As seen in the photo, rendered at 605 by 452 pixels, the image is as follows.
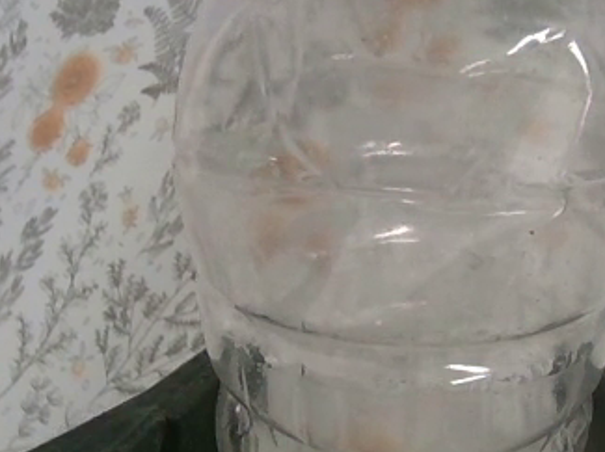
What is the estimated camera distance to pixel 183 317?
0.438 metres

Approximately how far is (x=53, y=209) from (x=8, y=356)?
0.099m

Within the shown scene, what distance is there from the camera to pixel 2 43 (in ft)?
1.917

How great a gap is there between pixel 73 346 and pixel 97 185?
0.106 meters

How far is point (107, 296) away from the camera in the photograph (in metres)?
0.468

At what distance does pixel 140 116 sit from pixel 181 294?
0.432ft

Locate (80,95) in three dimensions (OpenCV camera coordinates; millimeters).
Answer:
(-151, -89, 531)

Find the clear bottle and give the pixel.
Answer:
[416,185]

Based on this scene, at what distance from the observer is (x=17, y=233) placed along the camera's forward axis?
0.519 meters

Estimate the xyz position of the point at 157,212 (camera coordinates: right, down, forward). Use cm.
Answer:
(-8.9, -0.8, 47.1)

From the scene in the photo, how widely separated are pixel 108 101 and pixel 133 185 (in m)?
0.070

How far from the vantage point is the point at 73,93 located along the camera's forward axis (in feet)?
1.755

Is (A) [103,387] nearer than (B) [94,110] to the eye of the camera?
Yes

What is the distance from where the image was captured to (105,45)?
0.536 metres

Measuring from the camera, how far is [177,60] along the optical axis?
1.646 feet

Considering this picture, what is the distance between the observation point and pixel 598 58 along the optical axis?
0.368 meters
